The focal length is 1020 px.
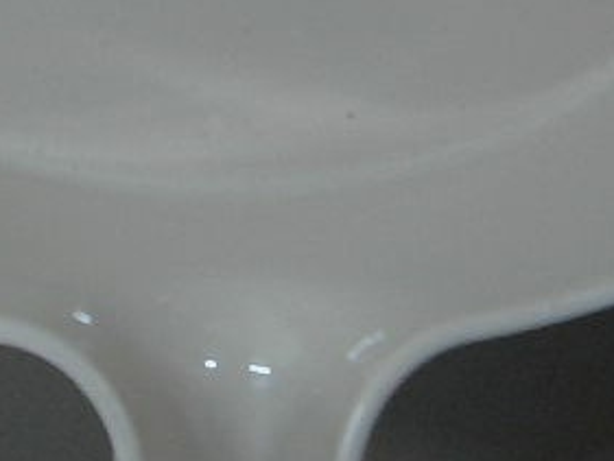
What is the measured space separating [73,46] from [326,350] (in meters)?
0.077

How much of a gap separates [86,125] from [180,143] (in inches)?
0.71

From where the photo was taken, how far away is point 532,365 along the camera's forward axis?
24.0 cm

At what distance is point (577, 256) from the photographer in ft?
0.510

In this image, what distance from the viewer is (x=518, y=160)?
183mm

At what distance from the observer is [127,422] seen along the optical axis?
139mm

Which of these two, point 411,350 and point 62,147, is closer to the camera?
point 411,350

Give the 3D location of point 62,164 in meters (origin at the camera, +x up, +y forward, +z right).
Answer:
(0.012, 0.182, -0.045)

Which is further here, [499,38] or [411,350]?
[499,38]

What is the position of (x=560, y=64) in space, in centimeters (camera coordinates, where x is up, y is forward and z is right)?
(3.0, 19.4, 4.6)

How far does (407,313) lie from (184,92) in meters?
0.064

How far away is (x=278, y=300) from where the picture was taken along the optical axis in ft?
0.522

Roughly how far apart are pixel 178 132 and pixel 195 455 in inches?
2.55

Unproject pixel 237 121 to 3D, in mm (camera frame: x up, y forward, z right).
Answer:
(20, 189, -13)

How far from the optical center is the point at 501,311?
14.7 cm

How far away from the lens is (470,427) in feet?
0.785

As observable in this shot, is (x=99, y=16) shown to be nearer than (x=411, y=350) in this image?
No

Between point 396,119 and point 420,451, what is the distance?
8.4 cm

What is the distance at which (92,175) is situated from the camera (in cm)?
18.1

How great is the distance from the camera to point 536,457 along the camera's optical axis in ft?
0.798

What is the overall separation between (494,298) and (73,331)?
2.39 inches
